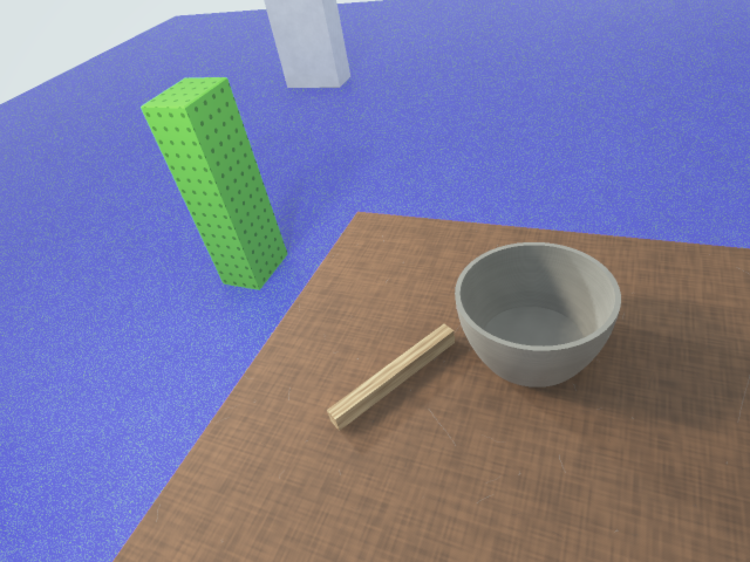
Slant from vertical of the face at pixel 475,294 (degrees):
13
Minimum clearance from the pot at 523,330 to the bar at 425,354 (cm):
1.4
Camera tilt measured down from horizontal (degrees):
40
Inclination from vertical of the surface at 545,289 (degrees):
20
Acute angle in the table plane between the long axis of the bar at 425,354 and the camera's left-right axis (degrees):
38
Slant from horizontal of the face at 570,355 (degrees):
85
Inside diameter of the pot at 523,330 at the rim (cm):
11.8
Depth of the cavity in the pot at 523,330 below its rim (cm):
6.1
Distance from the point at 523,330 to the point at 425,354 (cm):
9.1
